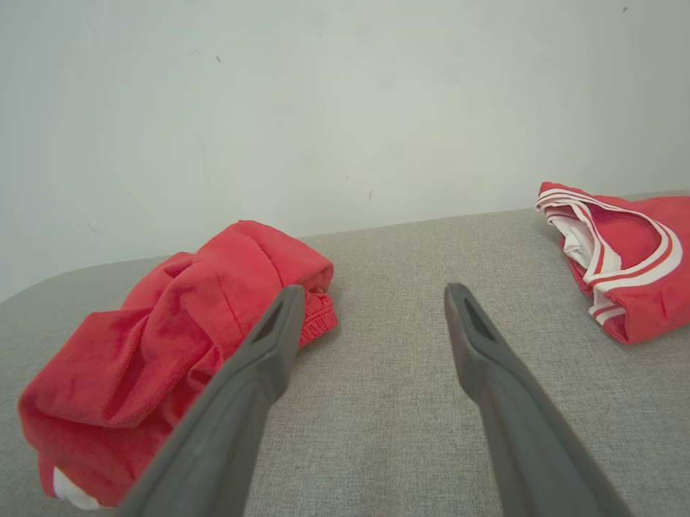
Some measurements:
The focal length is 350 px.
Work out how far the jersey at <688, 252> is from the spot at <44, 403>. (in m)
Close to 0.378 m.
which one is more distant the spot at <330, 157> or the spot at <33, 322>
The spot at <330, 157> is farther.
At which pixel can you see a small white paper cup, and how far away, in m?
No small white paper cup in view, so I can't say.
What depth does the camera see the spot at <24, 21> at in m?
0.605 m.
